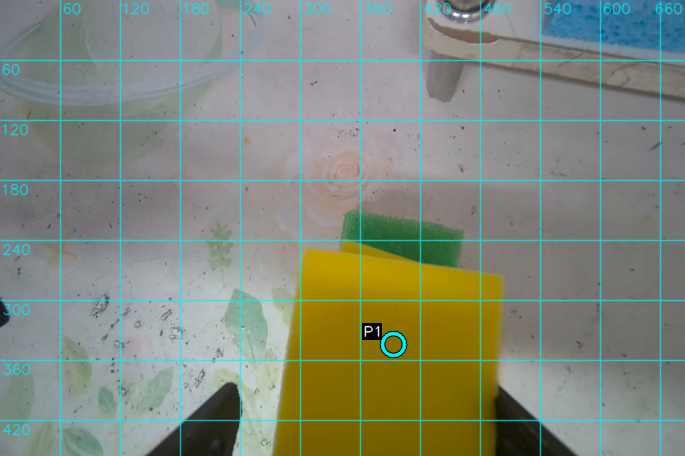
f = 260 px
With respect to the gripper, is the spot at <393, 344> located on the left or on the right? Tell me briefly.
Pretty sure it's right.
